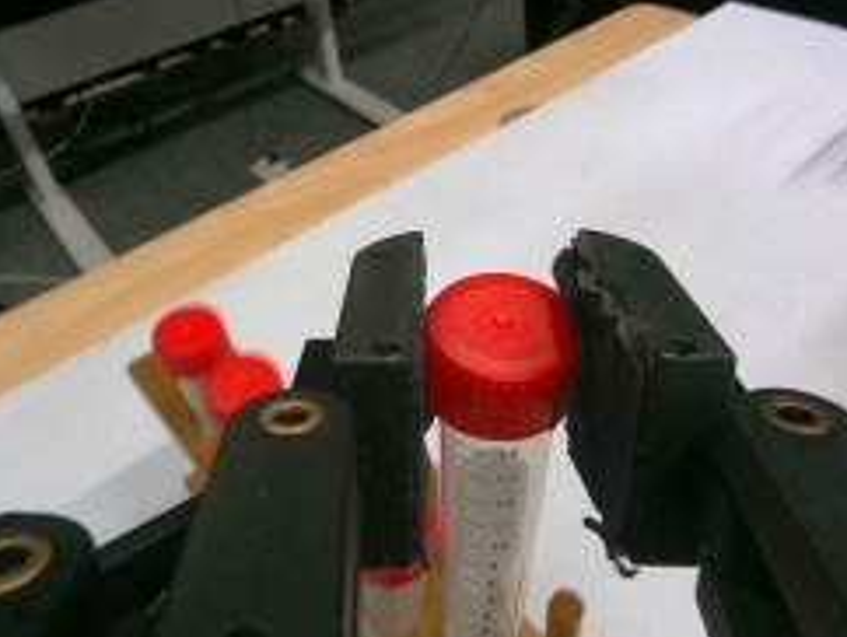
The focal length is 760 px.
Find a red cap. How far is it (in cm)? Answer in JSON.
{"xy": [502, 351], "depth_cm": 8.7}
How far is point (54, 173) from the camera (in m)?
1.793
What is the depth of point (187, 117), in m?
1.944
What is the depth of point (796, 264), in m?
0.409
